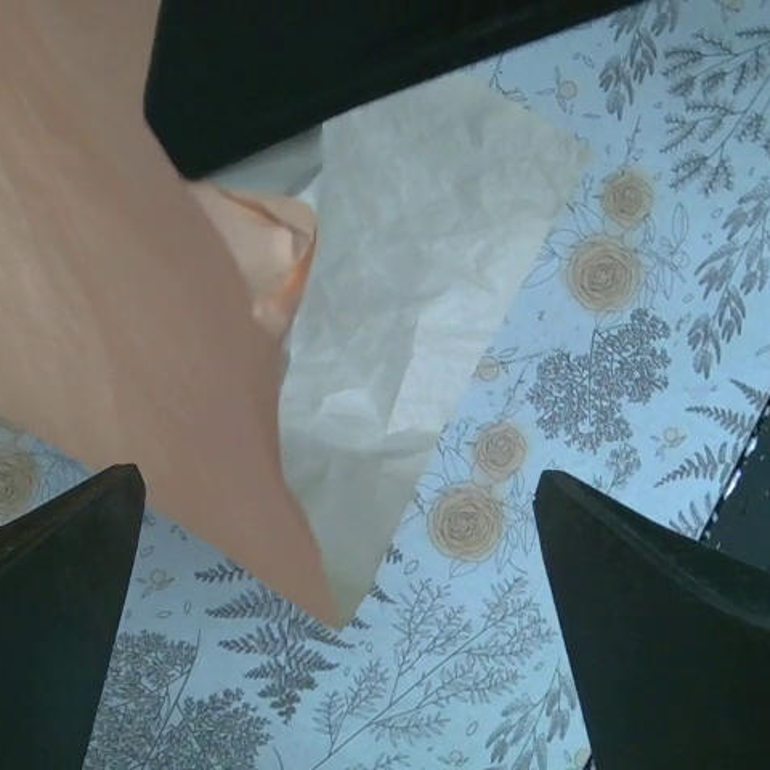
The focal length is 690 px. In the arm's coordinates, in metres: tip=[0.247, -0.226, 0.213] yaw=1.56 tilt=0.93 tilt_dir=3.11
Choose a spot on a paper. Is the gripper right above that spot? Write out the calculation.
Paper: pixel (449, 175)
Where the gripper would land: (334, 451)
Error right in the picture ≈ 0.059 m
Error up in the picture ≈ 0.143 m
Picture right, in the arm's axes = (cos(yaw), sin(yaw)) = (cos(1.56), sin(1.56)) = (0.011, 1.000)
Picture up, in the arm's axes = (-sin(yaw), cos(yaw)) = (-1.000, 0.011)
Move = error right · picture right + error up · picture up = 0.059 · (0.011, 1.000) + 0.143 · (-1.000, 0.011) = (-0.142, 0.061) m
Goal = tip + move = (0.247, -0.226) + (-0.142, 0.061) = (0.105, -0.165) m
Length of the move = √((-0.142)² + 0.061²) = 0.155 m
Lined up (within 0.02 m)? 0.155 ≥ 0.02, so no
